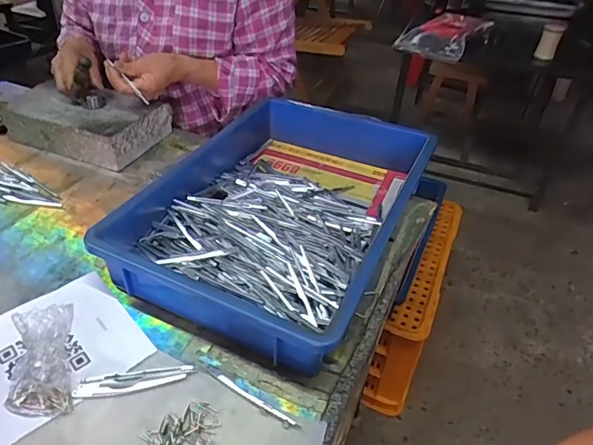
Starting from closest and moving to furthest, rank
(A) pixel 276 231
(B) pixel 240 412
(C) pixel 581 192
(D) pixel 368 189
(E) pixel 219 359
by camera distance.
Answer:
(B) pixel 240 412, (E) pixel 219 359, (A) pixel 276 231, (D) pixel 368 189, (C) pixel 581 192

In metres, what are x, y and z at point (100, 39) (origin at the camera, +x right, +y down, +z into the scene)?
(-0.351, -0.327, 0.814)

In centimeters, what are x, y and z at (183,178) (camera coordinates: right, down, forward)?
(-15.6, -6.0, 63.7)

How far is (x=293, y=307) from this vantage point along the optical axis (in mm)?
475

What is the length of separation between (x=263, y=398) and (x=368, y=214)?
0.29m

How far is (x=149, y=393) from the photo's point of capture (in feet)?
1.40

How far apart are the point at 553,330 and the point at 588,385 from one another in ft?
0.50

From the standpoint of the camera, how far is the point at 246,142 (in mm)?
746

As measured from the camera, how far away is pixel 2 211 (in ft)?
1.98

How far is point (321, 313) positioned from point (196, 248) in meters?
0.17

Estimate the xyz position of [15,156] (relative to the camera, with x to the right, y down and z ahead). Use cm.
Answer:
(-44.0, -10.4, 70.5)

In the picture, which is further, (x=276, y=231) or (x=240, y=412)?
(x=276, y=231)

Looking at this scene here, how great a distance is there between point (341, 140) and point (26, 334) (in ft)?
1.66

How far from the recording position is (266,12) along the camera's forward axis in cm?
77.1

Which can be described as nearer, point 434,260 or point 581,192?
point 434,260

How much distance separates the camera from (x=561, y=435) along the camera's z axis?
0.96 m

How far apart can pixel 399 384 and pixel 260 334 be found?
60.9 cm

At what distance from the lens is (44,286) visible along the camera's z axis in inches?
20.12

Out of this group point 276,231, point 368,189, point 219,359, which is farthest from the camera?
point 368,189

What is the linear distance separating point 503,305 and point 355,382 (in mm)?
899

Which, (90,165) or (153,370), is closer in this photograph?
(153,370)

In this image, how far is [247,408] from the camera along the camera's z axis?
42.5cm

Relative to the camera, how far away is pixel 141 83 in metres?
0.71
